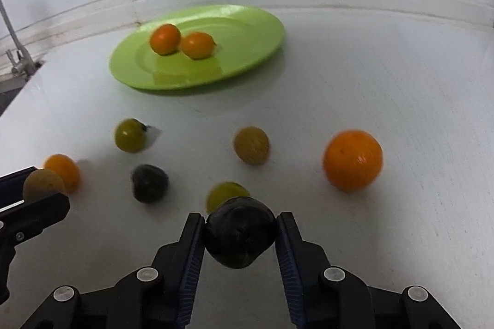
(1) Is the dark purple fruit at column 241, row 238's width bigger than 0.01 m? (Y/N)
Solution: Y
